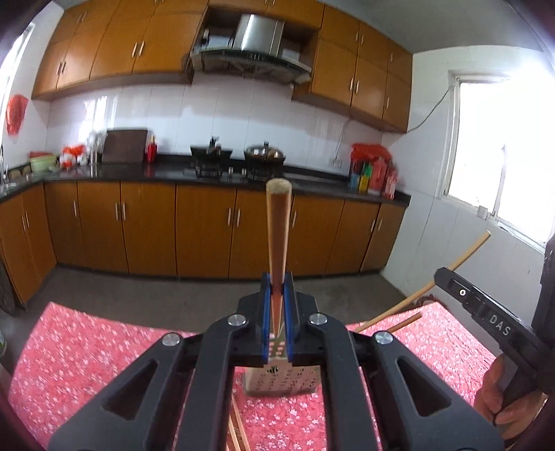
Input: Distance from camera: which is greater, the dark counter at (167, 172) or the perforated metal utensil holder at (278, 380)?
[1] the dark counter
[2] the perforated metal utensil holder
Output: 1
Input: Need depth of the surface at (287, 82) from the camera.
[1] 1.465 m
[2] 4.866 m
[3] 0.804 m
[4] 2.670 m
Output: 1
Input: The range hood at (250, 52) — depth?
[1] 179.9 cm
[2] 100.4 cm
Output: 2
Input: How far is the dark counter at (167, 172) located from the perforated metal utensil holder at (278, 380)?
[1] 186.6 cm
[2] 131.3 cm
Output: 2
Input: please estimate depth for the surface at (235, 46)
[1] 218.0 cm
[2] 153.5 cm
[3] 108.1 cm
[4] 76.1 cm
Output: 3
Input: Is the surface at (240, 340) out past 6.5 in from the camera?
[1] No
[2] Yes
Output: 1
